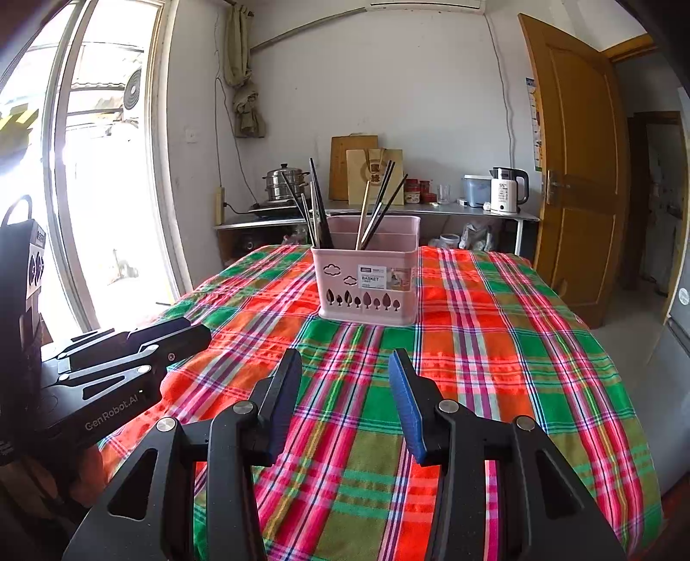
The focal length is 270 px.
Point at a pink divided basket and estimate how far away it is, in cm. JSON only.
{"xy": [370, 287], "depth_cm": 36.5}
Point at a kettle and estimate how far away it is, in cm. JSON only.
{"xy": [504, 184], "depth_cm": 104.5}
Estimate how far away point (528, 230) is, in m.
1.131
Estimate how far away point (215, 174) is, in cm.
141.6
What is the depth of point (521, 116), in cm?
116.5
